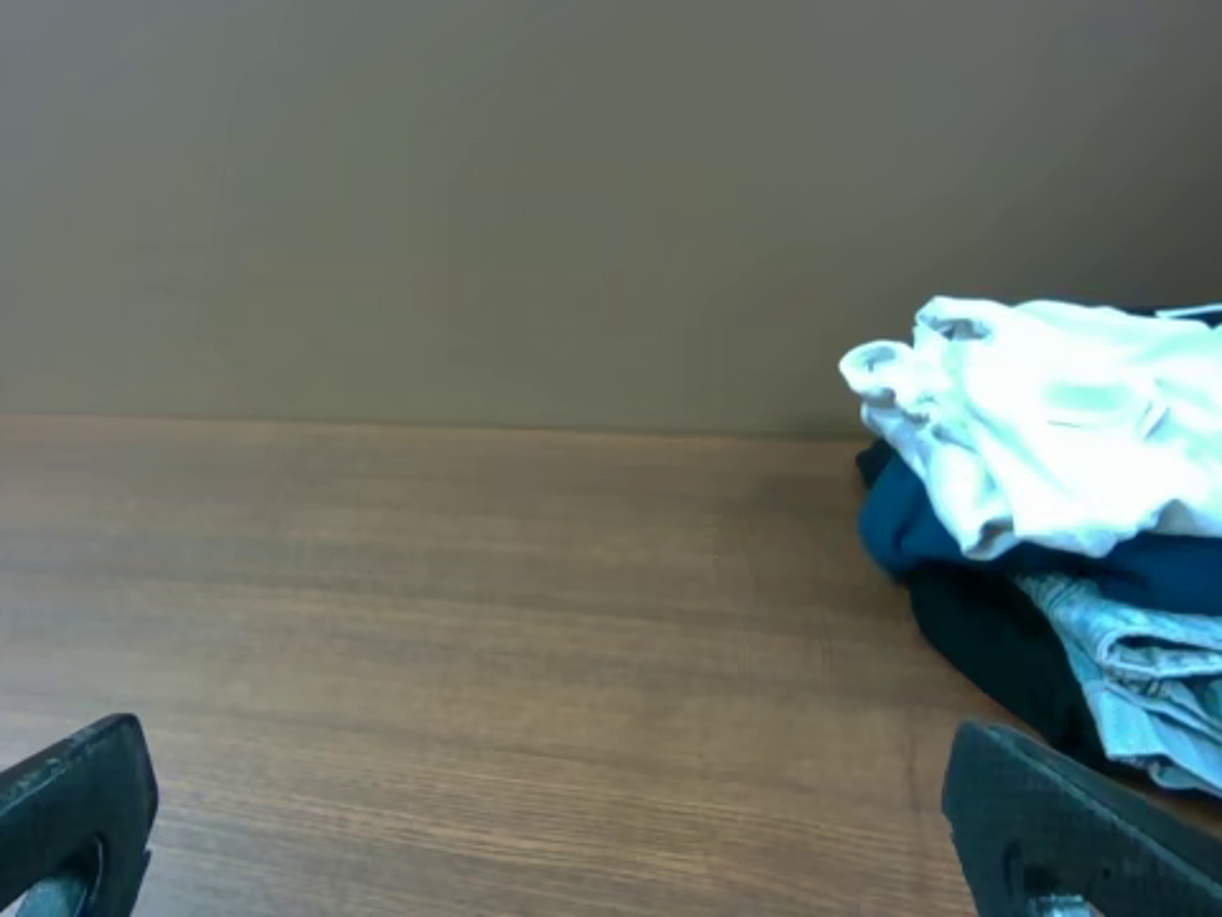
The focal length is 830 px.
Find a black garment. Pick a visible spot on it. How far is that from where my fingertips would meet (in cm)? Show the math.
Where the fingertips would meet: pixel (565, 759), depth ≈ 9.5 cm
Black garment: pixel (986, 625), depth ≈ 36.8 cm
Ahead = object depth - fingertip depth = 36.8 - 9.5 = 27.3 cm
Right of the fingertips ≈ 18.8 cm
Down from the fingertips ≈ 4.1 cm
Straight-line distance = √(ahead² + right² + down²) = √(27.3² + 18.8² + 4.1²) = 33.4 cm
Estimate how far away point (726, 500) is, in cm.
53.1
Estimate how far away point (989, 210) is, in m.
0.518
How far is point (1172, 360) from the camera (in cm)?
34.9
